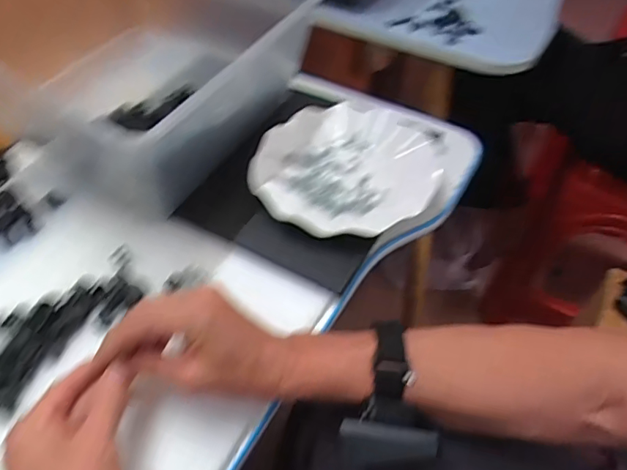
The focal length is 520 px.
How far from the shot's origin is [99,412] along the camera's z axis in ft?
1.129

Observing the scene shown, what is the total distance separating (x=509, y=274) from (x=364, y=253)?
0.764 m

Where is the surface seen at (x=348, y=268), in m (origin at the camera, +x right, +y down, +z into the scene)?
(0.032, 0.031, 0.478)

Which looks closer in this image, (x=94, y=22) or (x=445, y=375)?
(x=445, y=375)

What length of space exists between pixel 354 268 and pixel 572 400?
0.666ft

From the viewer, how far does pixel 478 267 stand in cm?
122.7

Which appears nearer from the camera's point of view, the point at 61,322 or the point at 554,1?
the point at 61,322

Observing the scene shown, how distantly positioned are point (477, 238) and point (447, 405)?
2.866 feet

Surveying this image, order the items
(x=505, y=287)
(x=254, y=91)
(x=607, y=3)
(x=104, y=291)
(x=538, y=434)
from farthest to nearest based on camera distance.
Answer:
(x=505, y=287)
(x=607, y=3)
(x=254, y=91)
(x=104, y=291)
(x=538, y=434)

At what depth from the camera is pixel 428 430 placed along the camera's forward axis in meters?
0.360

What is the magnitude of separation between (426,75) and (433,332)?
47.9 centimetres

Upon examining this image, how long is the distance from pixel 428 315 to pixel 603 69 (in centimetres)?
63.6

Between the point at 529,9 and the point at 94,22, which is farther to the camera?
the point at 94,22

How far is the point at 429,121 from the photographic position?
602 millimetres

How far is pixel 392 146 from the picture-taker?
56.2 centimetres

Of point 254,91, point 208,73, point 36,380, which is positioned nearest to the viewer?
point 36,380

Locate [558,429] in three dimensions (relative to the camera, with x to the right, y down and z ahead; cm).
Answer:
(16.9, 13.4, 35.8)

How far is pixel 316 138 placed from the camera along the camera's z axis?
0.568m

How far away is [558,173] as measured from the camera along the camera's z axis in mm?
887

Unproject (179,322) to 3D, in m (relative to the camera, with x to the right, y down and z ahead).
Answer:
(-0.093, 0.061, 0.360)

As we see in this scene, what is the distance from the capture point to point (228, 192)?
2.092ft

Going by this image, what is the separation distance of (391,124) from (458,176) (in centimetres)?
9.4

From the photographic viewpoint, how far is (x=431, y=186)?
0.522m
